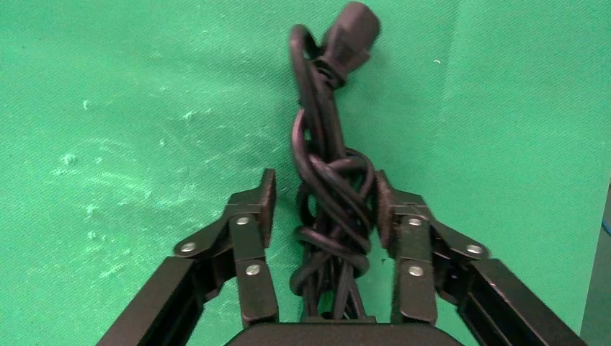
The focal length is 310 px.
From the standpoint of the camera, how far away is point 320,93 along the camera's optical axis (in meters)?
0.144

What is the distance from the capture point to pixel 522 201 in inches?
7.59

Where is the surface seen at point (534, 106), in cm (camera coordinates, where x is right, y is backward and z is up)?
(13.7, -18.7, 4.2)

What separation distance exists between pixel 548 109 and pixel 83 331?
0.306 metres

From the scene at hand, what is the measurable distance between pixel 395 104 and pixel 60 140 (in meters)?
0.186

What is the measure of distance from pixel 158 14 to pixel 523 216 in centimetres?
24.2

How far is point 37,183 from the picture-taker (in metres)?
0.170

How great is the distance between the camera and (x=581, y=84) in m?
0.186

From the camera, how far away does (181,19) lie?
165 millimetres

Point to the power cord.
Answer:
(328, 180)

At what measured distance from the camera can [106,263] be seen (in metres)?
0.178

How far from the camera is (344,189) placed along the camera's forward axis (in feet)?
0.476

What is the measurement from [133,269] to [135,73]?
0.359 ft

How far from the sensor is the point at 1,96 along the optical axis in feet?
0.536

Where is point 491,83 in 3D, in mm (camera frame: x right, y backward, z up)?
(109, -183, 55)
